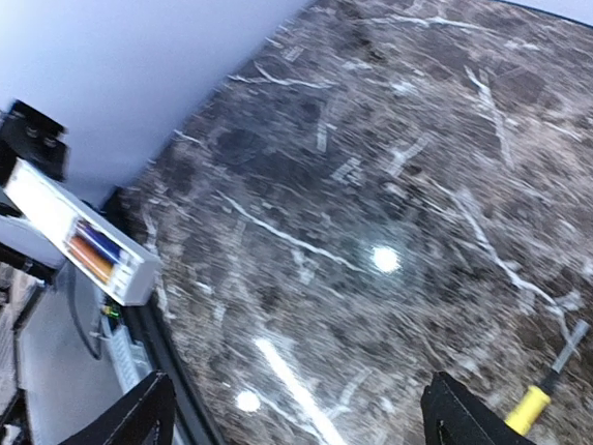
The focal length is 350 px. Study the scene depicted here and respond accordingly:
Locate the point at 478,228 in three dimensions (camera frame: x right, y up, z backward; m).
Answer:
(0.175, -0.006, -0.311)

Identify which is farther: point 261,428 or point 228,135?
point 228,135

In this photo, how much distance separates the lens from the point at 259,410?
13.30 inches

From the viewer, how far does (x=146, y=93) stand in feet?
2.129

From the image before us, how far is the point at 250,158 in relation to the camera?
1.732ft

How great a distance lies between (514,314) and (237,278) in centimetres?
31.4

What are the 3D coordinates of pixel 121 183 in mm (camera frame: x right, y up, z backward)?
(-385, 84, -714)

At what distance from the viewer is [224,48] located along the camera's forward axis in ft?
2.267

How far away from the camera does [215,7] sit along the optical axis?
63.8 centimetres

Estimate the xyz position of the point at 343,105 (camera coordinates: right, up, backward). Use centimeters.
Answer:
(6.6, 16.5, -47.9)

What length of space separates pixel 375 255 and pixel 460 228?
0.091 m

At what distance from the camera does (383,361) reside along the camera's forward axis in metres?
0.302

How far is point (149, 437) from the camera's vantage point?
0.078 metres

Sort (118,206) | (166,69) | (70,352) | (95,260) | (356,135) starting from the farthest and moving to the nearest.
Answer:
(118,206), (166,69), (70,352), (356,135), (95,260)

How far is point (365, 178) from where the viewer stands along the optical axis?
405 mm

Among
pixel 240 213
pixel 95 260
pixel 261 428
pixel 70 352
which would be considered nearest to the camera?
pixel 95 260

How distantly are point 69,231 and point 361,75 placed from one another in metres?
0.446

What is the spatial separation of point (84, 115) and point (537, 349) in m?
0.787

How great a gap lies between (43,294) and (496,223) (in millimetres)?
951

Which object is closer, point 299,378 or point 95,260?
point 95,260

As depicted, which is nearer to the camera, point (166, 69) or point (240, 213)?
point (240, 213)

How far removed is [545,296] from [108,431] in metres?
0.320

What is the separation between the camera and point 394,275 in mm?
335
